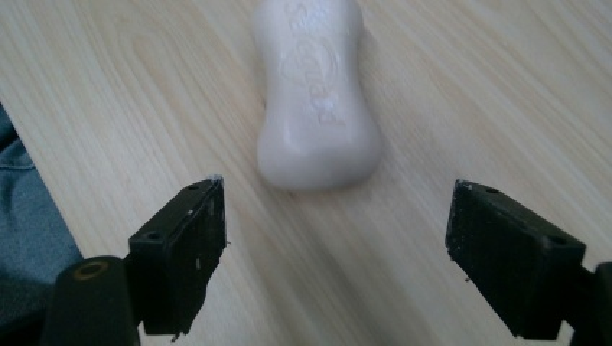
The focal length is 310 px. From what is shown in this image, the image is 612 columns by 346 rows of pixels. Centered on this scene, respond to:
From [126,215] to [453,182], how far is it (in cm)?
15.2

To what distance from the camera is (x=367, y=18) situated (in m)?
0.162

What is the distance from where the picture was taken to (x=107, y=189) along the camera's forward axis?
14.5 cm

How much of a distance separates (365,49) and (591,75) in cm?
11.3

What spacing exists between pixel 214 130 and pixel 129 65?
0.188 ft

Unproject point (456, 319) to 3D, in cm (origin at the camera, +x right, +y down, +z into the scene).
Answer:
(6.5, 6.3, 13.3)

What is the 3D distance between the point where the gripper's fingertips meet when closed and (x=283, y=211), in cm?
3.7

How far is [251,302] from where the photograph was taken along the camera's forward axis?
0.444 feet

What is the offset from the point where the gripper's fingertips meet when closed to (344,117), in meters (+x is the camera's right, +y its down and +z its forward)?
(0.006, -0.030, 0.007)

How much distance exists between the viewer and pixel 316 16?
12.7 centimetres

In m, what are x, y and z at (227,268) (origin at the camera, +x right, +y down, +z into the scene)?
(-0.034, 0.042, 0.138)

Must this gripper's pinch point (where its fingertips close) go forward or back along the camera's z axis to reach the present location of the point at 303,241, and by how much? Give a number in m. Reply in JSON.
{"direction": "forward", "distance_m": 0.028}

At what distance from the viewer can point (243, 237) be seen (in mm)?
141

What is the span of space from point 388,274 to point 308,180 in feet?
0.186

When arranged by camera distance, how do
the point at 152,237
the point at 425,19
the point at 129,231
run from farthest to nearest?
the point at 425,19
the point at 129,231
the point at 152,237

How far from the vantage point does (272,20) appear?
0.129m

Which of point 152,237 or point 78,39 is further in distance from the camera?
point 78,39

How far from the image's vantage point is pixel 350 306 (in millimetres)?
135

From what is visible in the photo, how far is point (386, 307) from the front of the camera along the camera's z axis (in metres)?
0.135

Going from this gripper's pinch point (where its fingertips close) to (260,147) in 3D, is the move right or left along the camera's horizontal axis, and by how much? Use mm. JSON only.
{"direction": "left", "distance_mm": 27}

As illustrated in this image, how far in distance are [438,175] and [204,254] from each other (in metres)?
0.111

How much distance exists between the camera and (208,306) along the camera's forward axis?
5.31 inches

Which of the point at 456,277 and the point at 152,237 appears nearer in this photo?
the point at 152,237

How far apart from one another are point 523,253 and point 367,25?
13.4 centimetres

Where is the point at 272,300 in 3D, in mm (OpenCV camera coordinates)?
(-14, 55, 135)

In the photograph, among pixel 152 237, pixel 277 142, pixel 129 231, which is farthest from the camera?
pixel 129 231
